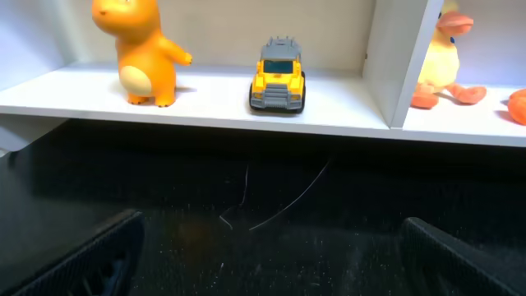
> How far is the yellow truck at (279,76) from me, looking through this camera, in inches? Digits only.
11.3
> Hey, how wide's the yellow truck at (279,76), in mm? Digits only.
53
